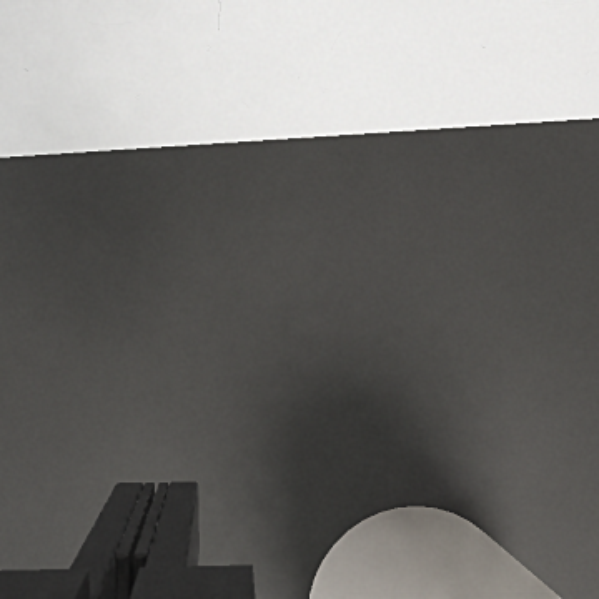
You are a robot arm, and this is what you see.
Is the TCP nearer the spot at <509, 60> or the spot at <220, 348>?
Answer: the spot at <220, 348>
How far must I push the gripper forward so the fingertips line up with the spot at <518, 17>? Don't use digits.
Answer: four inches
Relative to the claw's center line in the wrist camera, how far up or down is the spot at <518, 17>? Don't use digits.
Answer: up: seven inches
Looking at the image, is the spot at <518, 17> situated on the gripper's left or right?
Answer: right
